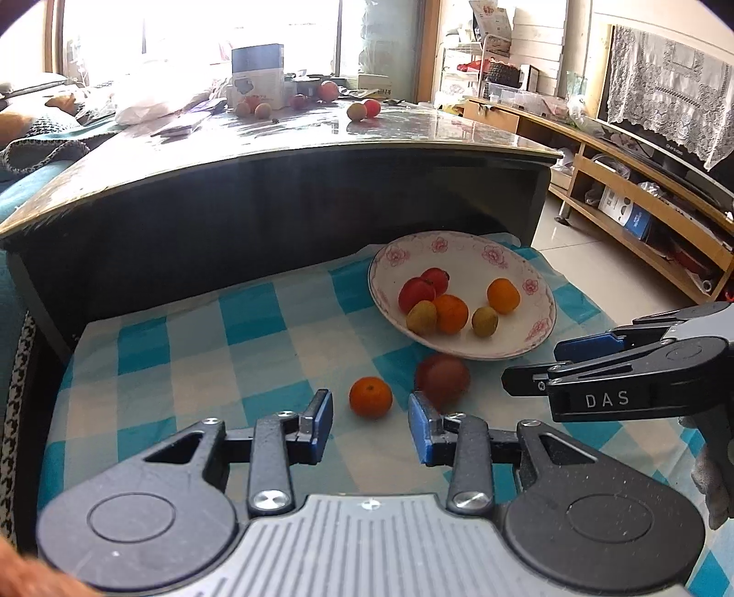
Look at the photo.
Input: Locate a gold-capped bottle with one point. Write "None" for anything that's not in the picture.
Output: None
Input: How far into the scene is the plate, counting from the camera, in centimetres? No need to be exact. Spell it out. Write "None" for anything that's not in the picture.
Output: twenty-nine centimetres
Input: Where in the image can you see a dark red fruit? Write "None" for anything that's not in the picture.
Output: <443, 378>
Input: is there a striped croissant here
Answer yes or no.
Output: no
Input: How far does the point at <449, 30> lie from the point of view of this shot, in centimetres? No need to be exact. Spell it out.
Output: one hundred fifty-eight centimetres
Input: Where in the image can you see a checked cloth? Write "None" for anything that's not in the picture.
Output: <192, 368>
Input: Does this frame include the small orange? Answer yes or no.
Output: yes
